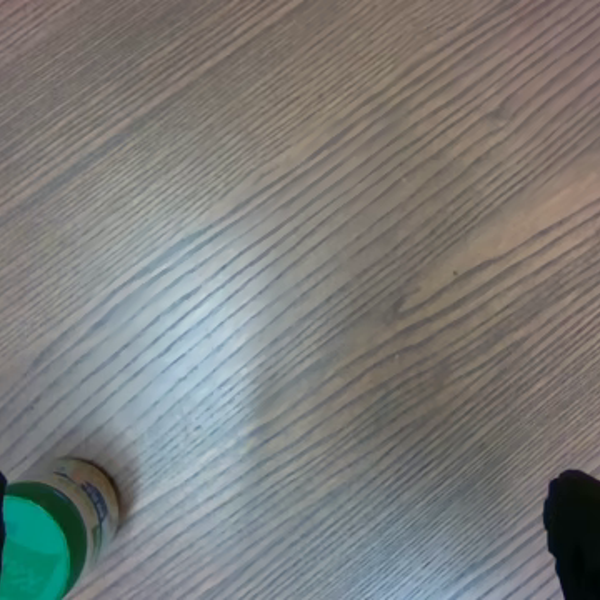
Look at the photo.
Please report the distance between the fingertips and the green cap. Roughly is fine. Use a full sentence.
The green cap is located 9 inches from the end effector's fingertips.
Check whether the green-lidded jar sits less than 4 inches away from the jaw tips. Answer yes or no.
No.
